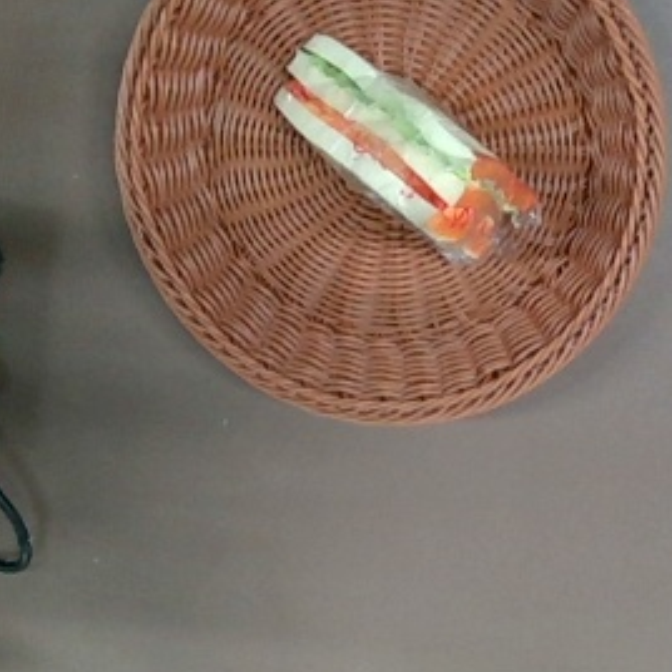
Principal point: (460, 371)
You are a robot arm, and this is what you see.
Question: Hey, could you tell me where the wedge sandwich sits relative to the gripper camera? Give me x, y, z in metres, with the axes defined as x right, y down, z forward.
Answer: (-0.028, -0.108, 0.479)

